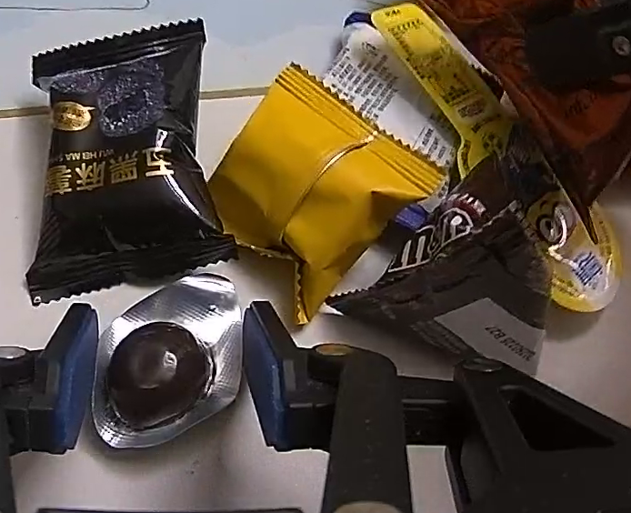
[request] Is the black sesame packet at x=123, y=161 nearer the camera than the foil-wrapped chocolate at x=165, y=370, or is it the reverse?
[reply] The foil-wrapped chocolate is nearer the lens.
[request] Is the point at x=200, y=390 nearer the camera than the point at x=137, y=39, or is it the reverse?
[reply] The point at x=200, y=390 is nearer the lens.
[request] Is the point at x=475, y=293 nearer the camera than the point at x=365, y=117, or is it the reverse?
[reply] The point at x=475, y=293 is nearer the lens.
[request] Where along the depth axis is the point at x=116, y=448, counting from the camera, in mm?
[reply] It's 157 millimetres away.
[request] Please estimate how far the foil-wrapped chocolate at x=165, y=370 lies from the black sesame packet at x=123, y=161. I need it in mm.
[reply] Close to 60 millimetres.
